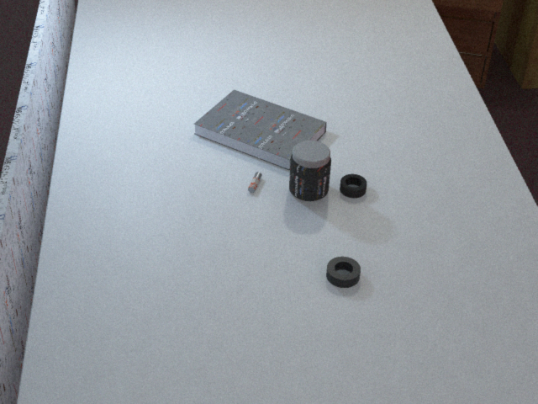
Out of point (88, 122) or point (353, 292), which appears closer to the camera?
point (353, 292)

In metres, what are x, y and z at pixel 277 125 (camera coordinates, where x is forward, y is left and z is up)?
(1.804, -0.018, 0.157)

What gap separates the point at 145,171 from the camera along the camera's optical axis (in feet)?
5.634

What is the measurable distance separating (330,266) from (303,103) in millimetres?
532

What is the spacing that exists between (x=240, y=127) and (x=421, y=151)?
37.5 cm

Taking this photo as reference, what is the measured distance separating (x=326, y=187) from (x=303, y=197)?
47 millimetres

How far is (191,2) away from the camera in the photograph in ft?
7.435

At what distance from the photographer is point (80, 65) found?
2.014 m

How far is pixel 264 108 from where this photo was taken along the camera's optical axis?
6.070ft

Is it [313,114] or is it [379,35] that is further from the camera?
[379,35]

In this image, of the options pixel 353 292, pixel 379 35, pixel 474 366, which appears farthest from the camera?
pixel 379 35

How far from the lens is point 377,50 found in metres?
2.107

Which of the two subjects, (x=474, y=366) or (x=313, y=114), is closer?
(x=474, y=366)

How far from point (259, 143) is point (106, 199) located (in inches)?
12.84

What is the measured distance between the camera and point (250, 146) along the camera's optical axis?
5.759 feet

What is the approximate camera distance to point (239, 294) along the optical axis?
4.815ft

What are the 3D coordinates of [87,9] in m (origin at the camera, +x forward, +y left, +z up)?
(2.222, 0.461, 0.489)

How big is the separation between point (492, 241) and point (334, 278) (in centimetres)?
32.0

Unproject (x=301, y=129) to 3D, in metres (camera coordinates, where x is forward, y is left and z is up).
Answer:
(1.797, -0.067, 0.150)

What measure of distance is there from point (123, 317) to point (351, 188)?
512 mm

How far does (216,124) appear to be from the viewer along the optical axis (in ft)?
5.912

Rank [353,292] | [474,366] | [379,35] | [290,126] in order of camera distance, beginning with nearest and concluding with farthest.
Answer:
[474,366]
[353,292]
[290,126]
[379,35]

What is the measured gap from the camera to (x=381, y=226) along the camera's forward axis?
1.610m
